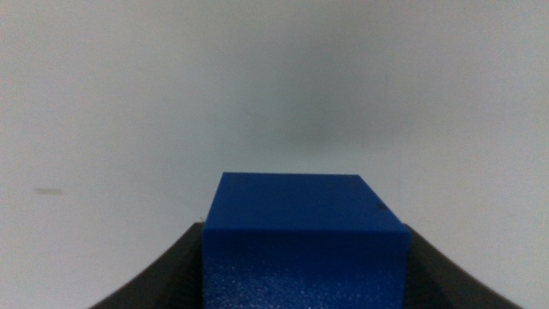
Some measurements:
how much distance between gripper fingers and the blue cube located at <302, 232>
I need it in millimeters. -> about 14 millimeters
